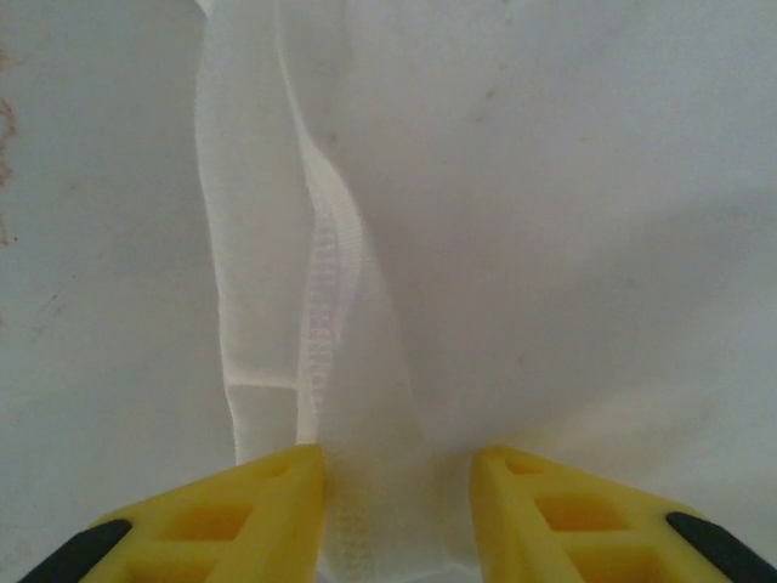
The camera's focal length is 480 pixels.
My fingers need to get to the white cloth at (538, 179). Left or right, up or down, forward or back, by how much each (centimeters)? -> right by 2.7, then up by 5.1, then forward by 2.3
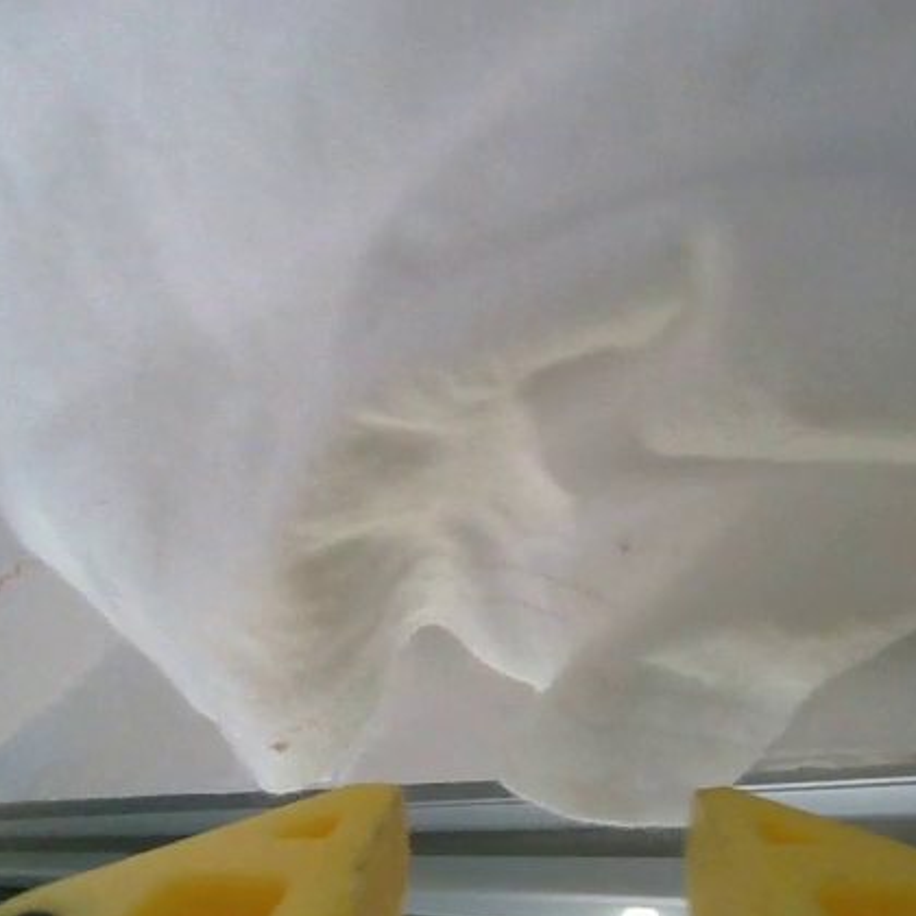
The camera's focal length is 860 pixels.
My fingers need to get to the white cloth at (651, 347). Left or right, up or down, forward or back, by how much each (centimeters)? -> right by 1.0, then up by 4.9, then forward by 1.7
